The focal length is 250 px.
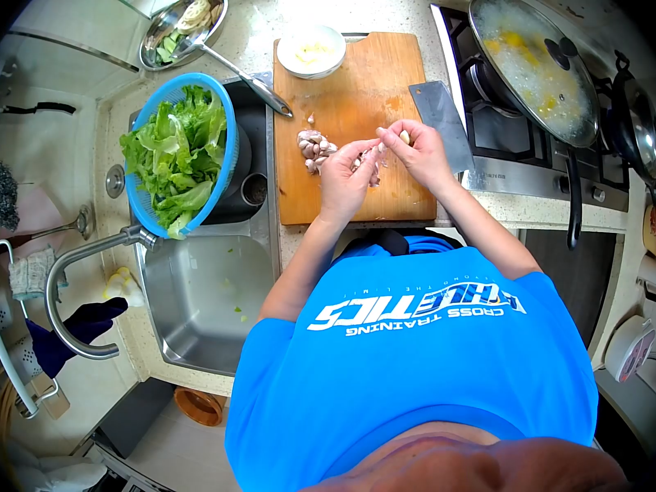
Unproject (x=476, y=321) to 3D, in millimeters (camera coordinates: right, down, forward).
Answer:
(132, 65, 188)

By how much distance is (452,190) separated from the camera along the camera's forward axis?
0.945 feet

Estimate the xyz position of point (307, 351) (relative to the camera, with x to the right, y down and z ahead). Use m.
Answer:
(-0.019, 0.100, 0.226)

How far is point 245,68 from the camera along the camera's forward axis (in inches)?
15.52

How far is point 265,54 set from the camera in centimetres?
38.7

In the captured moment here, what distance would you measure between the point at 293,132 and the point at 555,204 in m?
0.60

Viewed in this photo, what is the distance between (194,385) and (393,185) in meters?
0.71

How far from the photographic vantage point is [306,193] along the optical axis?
1.385 ft

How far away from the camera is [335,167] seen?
0.30 meters

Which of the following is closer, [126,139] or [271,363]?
[271,363]

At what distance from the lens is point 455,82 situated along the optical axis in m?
0.36

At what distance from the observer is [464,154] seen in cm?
38.6

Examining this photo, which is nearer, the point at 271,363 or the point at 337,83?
the point at 271,363

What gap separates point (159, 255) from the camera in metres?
0.56

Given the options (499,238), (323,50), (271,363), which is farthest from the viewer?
(323,50)

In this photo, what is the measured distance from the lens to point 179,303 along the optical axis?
2.093ft

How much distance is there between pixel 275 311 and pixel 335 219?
0.16 meters

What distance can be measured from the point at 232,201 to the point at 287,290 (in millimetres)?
353

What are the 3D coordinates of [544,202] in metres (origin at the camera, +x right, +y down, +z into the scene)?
(0.489, -0.104, 0.406)

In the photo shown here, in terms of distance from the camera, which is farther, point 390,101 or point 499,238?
point 390,101

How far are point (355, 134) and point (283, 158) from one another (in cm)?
12.9

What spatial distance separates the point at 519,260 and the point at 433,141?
0.20 m

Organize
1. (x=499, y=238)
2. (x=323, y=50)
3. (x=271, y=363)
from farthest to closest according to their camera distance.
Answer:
(x=323, y=50)
(x=499, y=238)
(x=271, y=363)
